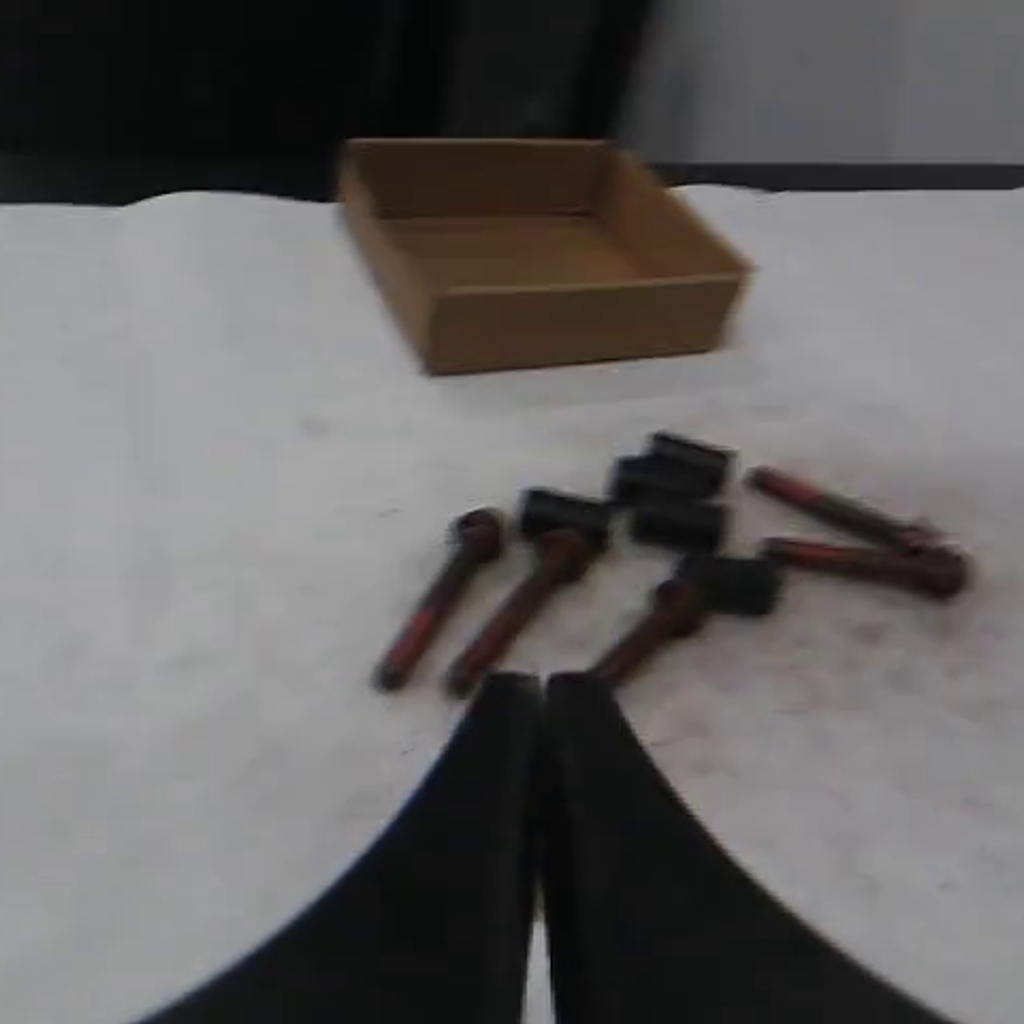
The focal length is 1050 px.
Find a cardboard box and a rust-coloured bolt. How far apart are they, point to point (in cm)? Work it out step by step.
Cardboard box: at (519, 254), depth ~ 52.8 cm
Rust-coloured bolt: at (476, 534), depth ~ 33.9 cm
Difference across the image ~ 12.9 cm
Depth difference = 52.8 - 33.9 = 18.9 cm
Distance = sqrt(difference across the image**2 + depth difference**2) = sqrt(12.9**2 + 18.9**2) = 22.9 cm
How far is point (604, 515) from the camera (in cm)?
35.6
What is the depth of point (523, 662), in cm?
31.3
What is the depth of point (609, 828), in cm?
8.5
